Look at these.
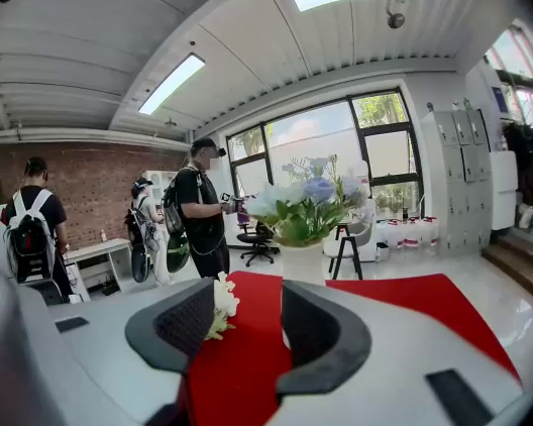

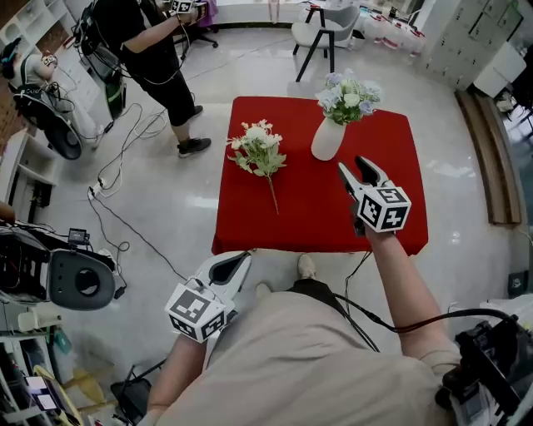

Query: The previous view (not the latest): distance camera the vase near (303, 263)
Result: 0.23 m
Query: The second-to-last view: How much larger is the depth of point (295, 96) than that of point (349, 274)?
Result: 0.50 m
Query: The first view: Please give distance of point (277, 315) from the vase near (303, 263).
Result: 0.25 m
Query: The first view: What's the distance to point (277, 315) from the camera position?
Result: 0.38 m
